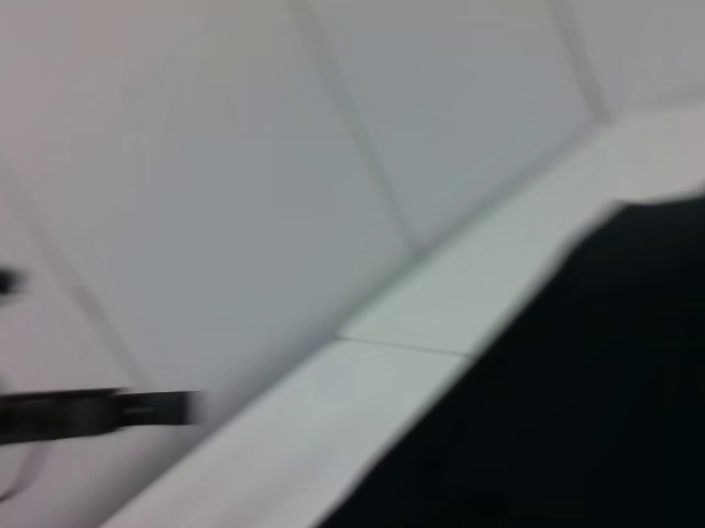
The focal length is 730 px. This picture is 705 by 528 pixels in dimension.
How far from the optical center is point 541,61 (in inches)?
43.19

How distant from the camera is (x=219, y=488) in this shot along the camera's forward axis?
0.713 meters

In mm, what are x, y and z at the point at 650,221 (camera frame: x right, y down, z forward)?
(310, -44, 762)

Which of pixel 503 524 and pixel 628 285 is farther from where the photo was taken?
pixel 628 285

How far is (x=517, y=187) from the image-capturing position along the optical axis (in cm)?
109.9

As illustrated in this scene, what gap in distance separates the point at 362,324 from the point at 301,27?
0.375 meters

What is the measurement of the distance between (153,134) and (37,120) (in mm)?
118

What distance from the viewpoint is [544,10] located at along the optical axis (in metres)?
1.089

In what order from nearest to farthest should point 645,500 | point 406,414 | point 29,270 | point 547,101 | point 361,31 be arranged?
point 645,500 < point 406,414 < point 29,270 < point 361,31 < point 547,101

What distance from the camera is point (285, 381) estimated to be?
0.922 metres

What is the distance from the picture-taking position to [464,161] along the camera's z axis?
3.423ft

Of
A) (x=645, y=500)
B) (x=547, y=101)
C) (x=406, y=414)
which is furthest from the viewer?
(x=547, y=101)

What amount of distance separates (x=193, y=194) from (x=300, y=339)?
9.07 inches

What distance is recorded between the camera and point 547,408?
21.93 inches

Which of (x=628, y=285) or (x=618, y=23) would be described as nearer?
(x=628, y=285)

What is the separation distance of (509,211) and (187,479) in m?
0.561

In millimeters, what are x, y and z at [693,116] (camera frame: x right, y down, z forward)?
(471, -205, 1013)

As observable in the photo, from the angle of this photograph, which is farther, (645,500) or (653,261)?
(653,261)

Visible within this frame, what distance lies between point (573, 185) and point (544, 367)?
0.449 m

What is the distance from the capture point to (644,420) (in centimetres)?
49.2

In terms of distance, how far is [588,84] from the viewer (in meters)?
1.146

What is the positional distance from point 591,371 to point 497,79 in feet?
1.965

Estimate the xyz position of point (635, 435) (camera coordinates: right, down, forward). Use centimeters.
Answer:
(18.7, 11.3, 48.1)
